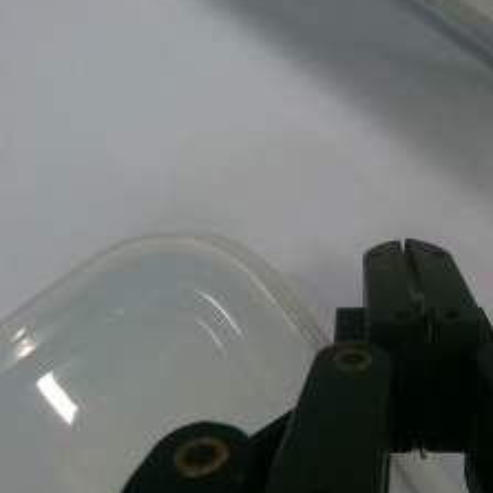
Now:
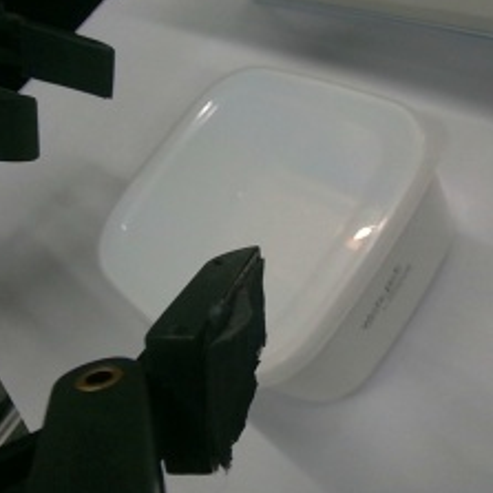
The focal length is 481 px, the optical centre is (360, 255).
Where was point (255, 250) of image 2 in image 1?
moved
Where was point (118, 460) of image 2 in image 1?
on the gripper
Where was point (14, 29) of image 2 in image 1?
moved
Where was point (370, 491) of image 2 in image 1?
out of view
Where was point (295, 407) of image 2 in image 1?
out of view
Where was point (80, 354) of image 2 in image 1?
out of view
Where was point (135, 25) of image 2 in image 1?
out of view
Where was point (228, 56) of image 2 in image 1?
out of view
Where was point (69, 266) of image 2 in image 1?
out of view
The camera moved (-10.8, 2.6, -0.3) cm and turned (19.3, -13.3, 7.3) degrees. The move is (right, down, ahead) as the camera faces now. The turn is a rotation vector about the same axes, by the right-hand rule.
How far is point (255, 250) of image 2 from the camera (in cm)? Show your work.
In image 1: it moved, so can't triangulate
Depth by eye ≈ 10.4 cm
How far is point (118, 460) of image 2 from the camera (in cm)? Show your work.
In image 1: it moves with the camera, so can't triangulate
Depth by eye ≈ 5.7 cm
